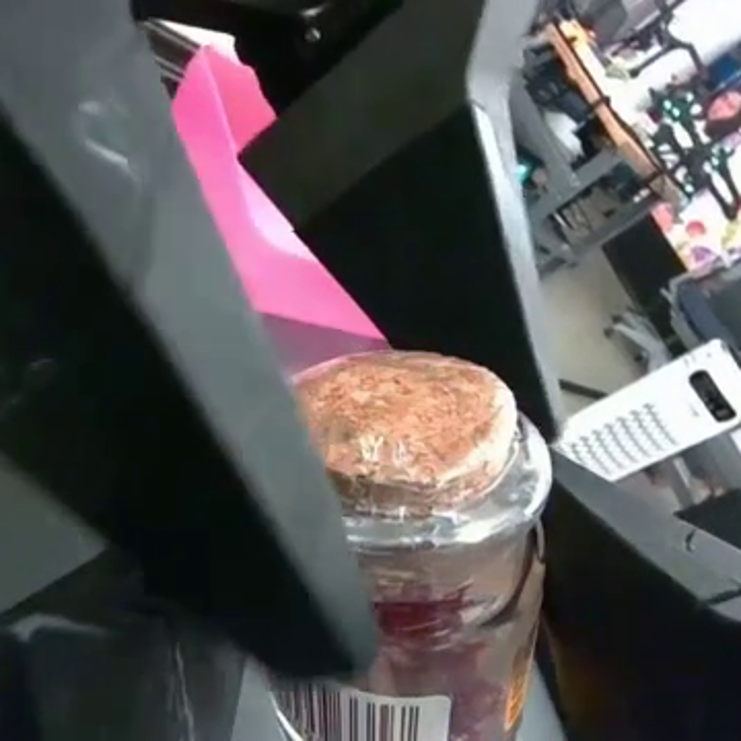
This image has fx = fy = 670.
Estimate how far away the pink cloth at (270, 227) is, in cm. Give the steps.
Real span ≈ 20.0 cm
Edges: (191, 62), (317, 324)
Span in pixels = √((317 - 191)² + (324 - 62)²) = 291 px
Depth = focal length · real span / span in pixels = 670 · 20.0 / 291 = 46.0 cm
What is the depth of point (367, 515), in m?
0.077
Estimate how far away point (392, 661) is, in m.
0.082
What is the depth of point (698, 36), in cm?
395.7
